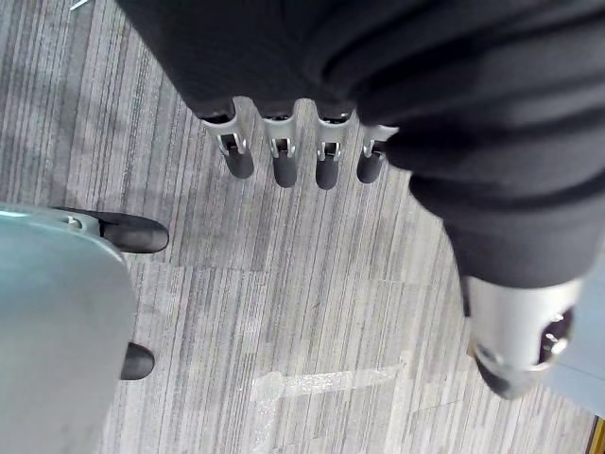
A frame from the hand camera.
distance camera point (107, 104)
The depth is 45.6 cm.
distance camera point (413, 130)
The depth is 7.7 cm.
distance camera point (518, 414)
The depth is 115.5 cm.
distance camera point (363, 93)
The depth is 8.2 cm.
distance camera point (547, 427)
The depth is 129.5 cm.
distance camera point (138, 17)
The depth is 8.1 cm.
